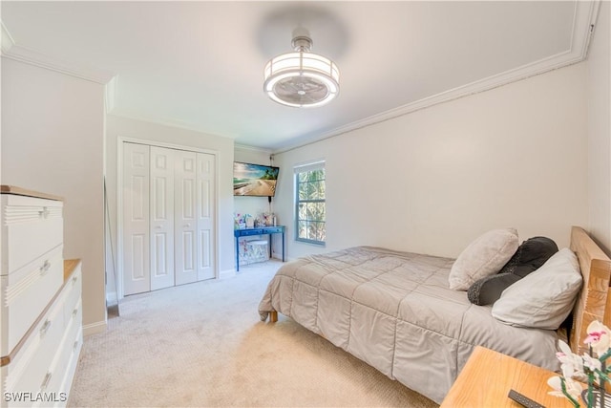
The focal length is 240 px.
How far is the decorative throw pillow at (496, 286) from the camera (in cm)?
143.8
